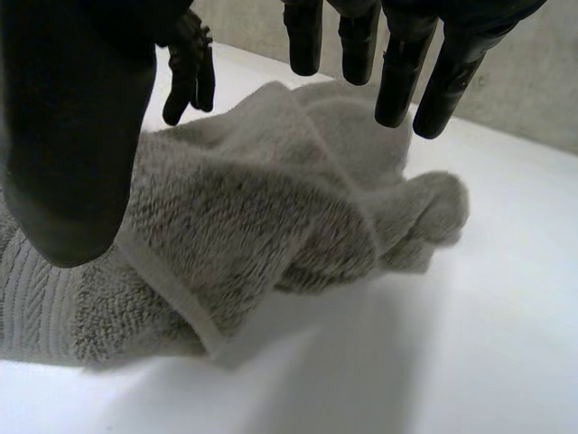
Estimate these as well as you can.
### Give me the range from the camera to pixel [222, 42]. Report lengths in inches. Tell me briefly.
From the lens, pixel [222, 42] is about 36.7 in away.

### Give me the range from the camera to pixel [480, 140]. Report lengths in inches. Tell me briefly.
From the lens, pixel [480, 140] is about 23.3 in away.

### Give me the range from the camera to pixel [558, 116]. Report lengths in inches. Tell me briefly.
From the lens, pixel [558, 116] is about 23.8 in away.

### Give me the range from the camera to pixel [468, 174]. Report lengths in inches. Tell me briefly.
From the lens, pixel [468, 174] is about 18.0 in away.

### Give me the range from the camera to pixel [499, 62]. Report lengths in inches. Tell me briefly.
From the lens, pixel [499, 62] is about 24.5 in away.

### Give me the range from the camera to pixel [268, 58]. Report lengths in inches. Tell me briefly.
From the lens, pixel [268, 58] is about 34.4 in away.

